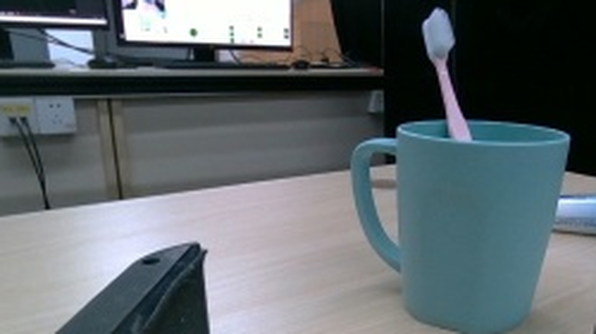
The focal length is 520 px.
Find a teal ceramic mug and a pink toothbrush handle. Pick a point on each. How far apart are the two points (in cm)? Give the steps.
Teal ceramic mug: pixel (477, 187), depth ~ 23.7 cm
Pink toothbrush handle: pixel (454, 113), depth ~ 29.7 cm
Offset in the image plane ~ 4.9 cm
Depth offset = 29.7 - 23.7 = 6.0 cm
Total distance = sqrt(offset in the image plane**2 + depth offset**2) = sqrt(4.9**2 + 6.0**2) = 7.7 cm
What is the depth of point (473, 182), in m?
0.237
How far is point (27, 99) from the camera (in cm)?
118.3
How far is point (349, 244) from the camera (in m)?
0.396
